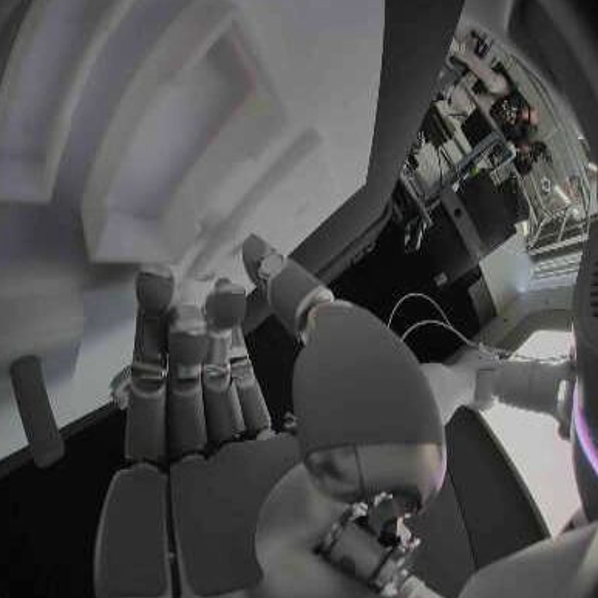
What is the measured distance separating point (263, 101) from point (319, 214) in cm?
16.3

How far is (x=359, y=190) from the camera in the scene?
27.3cm

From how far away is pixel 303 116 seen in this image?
0.092 metres

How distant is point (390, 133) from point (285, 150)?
0.146m

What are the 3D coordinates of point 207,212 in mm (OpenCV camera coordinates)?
(-47, -37, 100)

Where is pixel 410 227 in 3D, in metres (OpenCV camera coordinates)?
(0.722, -0.371, 1.236)

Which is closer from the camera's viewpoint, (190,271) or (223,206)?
(223,206)

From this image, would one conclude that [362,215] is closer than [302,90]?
No

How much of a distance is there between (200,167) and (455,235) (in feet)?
4.494

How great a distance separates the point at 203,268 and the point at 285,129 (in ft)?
0.299

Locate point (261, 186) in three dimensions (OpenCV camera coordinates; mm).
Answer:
(-20, -53, 114)

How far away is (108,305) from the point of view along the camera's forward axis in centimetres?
8.6

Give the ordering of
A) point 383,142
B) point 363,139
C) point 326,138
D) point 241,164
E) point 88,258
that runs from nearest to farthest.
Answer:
point 88,258
point 241,164
point 326,138
point 363,139
point 383,142

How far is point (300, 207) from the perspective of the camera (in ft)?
0.584

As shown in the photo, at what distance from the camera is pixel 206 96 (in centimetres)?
5.3

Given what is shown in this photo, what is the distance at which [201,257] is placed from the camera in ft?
0.416

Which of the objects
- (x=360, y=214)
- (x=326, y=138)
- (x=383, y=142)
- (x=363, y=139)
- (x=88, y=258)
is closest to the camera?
(x=88, y=258)

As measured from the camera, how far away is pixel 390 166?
273mm

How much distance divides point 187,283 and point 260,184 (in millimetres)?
79

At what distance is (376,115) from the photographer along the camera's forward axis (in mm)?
141

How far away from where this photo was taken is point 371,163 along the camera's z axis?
21.9 cm

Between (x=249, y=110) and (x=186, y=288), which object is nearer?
(x=249, y=110)
